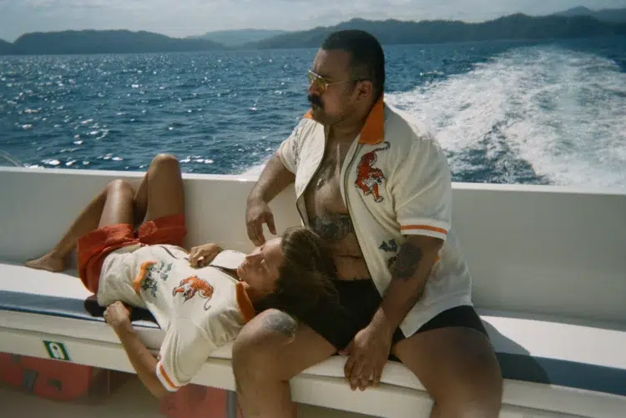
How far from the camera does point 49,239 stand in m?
2.38

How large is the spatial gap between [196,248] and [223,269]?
0.15 metres

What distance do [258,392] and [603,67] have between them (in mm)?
7672

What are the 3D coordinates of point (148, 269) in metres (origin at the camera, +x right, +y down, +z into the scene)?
(-0.50, 0.18, 1.67)

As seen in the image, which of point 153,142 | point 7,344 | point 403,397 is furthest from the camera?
point 153,142

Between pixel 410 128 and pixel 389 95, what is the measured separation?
21.5 feet

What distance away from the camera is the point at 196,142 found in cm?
998

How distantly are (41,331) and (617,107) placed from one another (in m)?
6.34

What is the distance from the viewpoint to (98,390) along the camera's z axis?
187cm

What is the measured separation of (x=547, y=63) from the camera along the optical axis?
828 cm

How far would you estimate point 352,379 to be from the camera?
1300 millimetres

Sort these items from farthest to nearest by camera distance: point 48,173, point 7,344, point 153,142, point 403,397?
point 153,142, point 48,173, point 7,344, point 403,397

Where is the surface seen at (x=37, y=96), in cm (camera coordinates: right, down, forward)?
(-984, -403, 1983)

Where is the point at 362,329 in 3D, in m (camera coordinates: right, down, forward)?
(0.12, 0.29, 1.35)

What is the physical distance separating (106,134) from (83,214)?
1118cm

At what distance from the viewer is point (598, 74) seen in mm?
7129

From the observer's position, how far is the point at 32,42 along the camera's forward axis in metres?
31.8

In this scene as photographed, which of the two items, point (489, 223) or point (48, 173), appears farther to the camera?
point (48, 173)

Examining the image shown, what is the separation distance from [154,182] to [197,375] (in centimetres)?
83

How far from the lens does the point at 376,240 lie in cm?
144

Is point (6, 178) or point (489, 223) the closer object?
point (489, 223)

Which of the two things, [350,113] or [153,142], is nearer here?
[350,113]

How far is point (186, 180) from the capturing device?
7.11 feet
